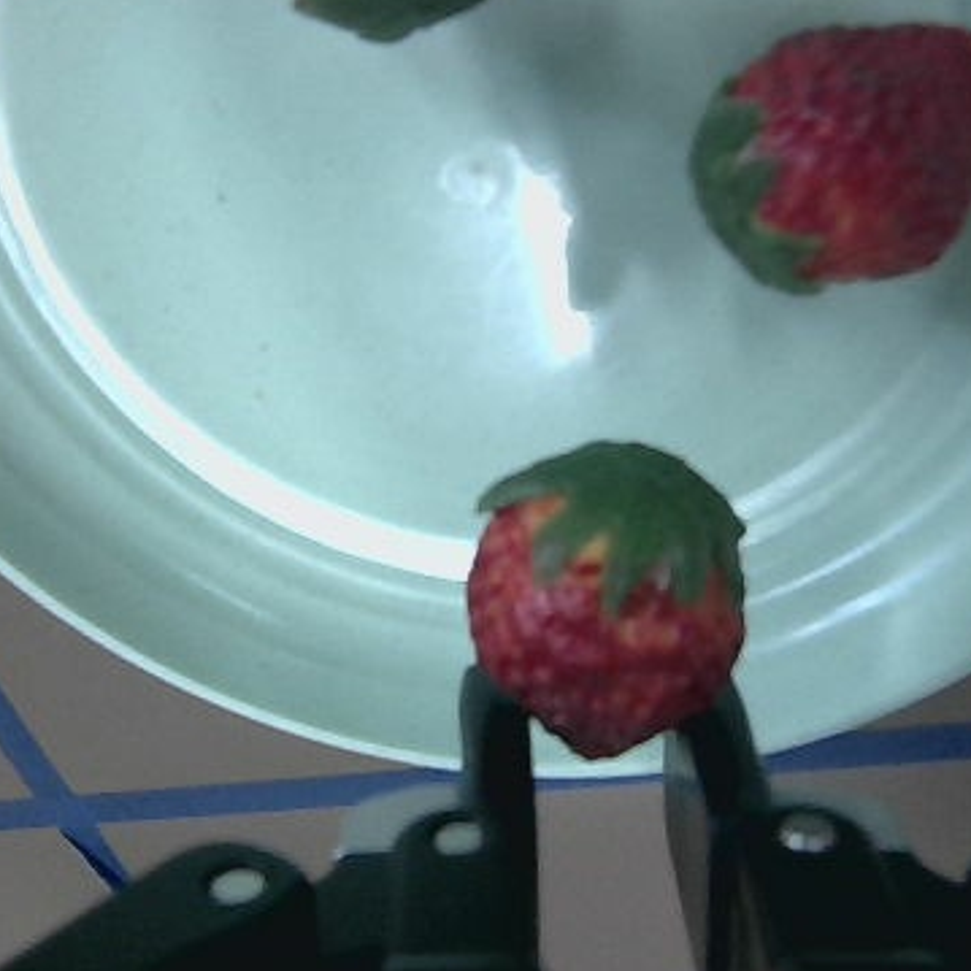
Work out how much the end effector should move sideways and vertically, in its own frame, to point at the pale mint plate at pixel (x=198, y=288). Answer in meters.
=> left 0.06 m; up 0.05 m
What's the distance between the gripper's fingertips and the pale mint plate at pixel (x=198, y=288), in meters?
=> 0.09 m
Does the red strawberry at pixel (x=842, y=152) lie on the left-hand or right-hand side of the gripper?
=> right
